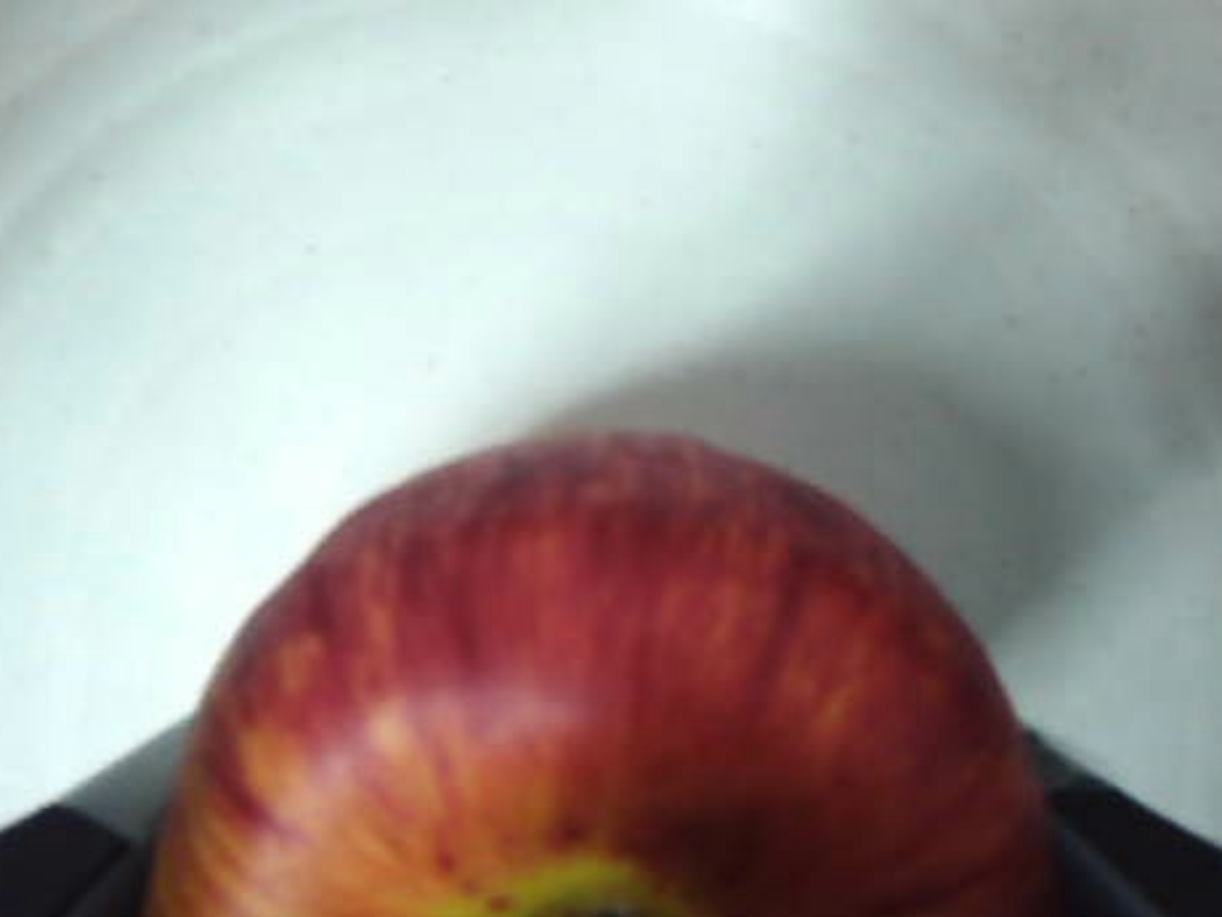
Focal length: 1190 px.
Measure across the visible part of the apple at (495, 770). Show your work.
Real size ~ 5.8 cm
Endpoints: (184, 770), (1032, 770)
Size in the image = 1032 - 184 = 848 px
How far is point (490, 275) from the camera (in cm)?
13.2
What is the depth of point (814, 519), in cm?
8.3
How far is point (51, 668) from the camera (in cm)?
13.6
